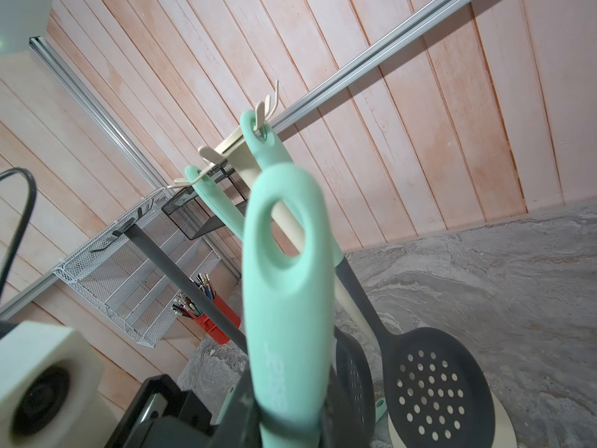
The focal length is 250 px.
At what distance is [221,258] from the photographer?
96.1cm

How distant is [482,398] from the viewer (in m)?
0.23

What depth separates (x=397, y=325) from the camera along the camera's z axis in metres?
0.47

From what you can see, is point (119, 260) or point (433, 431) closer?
point (433, 431)

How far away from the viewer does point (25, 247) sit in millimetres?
610

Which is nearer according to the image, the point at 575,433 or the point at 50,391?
the point at 50,391

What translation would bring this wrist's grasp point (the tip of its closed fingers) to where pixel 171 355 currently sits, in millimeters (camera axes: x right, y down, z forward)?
(-410, 348, 704)

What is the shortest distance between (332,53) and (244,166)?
1.386ft

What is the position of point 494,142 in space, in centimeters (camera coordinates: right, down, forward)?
(35.1, -13.7, 45.9)

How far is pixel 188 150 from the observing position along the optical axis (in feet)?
2.54

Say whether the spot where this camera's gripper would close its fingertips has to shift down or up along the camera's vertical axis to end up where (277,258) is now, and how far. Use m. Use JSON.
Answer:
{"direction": "up", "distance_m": 0.041}

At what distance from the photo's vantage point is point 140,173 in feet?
2.78

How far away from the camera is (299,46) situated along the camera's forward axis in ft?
1.64

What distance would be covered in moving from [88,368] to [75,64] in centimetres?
102.9

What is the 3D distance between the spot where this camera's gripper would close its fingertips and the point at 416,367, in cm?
20.1

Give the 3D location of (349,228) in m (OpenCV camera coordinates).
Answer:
(0.142, 0.012, 0.711)

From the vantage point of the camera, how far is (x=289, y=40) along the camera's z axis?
503 mm

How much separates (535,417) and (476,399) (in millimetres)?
132

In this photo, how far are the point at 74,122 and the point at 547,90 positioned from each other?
44.39 inches

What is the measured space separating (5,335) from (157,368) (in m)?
0.86

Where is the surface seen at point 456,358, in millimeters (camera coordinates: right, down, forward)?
(151, 120, 245)

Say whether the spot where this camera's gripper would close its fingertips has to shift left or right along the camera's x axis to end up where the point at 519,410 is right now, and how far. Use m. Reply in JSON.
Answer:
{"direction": "right", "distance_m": 0.262}

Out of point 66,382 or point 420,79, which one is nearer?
point 66,382

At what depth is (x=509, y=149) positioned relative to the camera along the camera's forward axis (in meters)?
0.46

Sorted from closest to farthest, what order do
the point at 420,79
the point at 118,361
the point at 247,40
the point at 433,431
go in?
the point at 433,431, the point at 420,79, the point at 247,40, the point at 118,361

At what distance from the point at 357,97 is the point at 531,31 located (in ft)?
0.85

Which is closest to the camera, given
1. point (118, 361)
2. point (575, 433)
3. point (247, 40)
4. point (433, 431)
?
point (433, 431)
